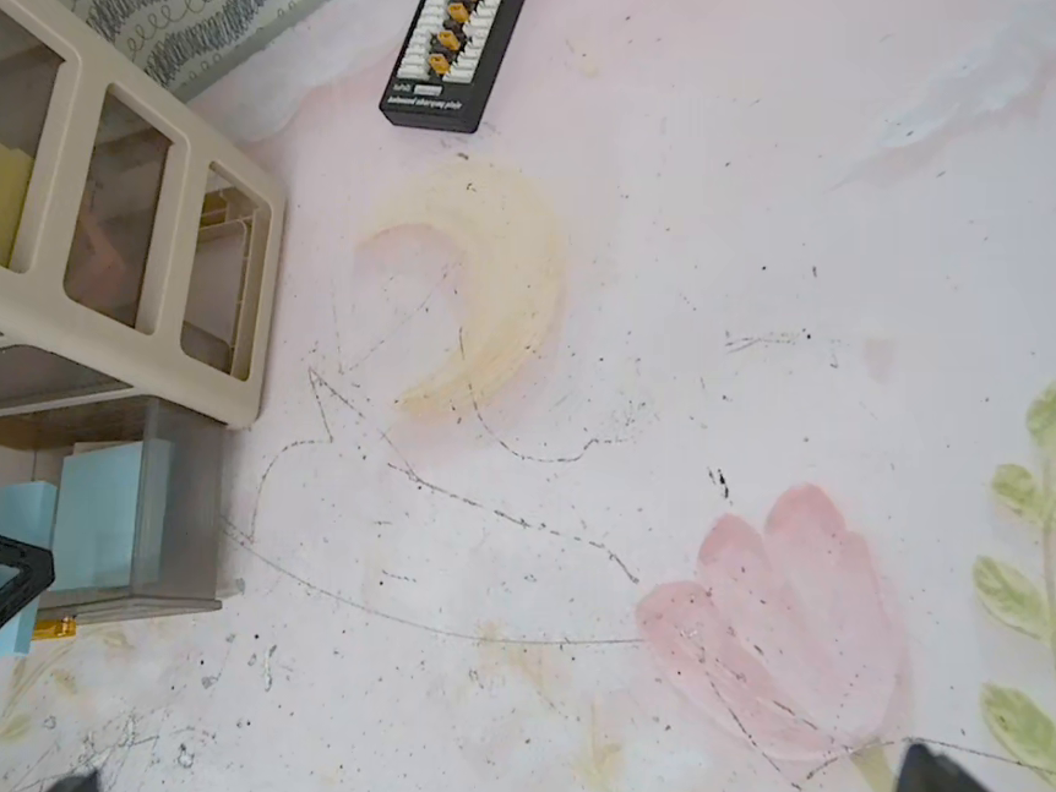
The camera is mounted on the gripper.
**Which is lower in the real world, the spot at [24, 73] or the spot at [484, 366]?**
spot at [484, 366]

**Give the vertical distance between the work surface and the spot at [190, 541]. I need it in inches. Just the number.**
1.0

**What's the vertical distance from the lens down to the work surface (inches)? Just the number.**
15.0

